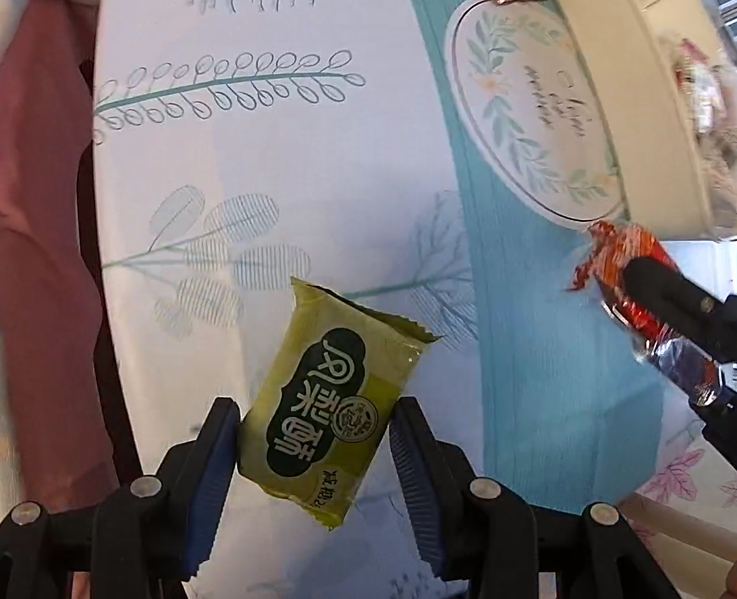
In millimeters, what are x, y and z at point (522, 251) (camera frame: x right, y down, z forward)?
(104, -32, 265)

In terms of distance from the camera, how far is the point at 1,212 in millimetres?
275

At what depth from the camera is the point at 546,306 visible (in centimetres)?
27.2

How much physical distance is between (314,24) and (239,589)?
359 mm

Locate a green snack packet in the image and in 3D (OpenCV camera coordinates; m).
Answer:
[336, 398], at (-0.009, 0.028, 0.113)

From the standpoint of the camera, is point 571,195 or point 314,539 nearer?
point 314,539

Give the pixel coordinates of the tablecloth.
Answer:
(284, 131)

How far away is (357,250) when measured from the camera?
0.747 ft

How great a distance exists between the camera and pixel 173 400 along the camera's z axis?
0.643 ft

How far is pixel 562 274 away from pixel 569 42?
8.60 inches

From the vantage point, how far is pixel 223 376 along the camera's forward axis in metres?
0.205

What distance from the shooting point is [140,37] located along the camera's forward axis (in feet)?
0.606

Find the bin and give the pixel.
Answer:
(629, 51)

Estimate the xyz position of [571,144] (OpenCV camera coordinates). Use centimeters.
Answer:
(16.3, -12.0, 28.4)

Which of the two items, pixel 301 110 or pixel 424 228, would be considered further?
pixel 424 228

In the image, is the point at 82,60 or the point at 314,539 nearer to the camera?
the point at 314,539

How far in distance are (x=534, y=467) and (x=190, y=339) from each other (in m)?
0.251

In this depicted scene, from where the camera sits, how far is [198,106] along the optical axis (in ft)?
0.651

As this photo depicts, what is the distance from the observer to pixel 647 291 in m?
0.134

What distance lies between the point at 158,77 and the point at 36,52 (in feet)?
0.947
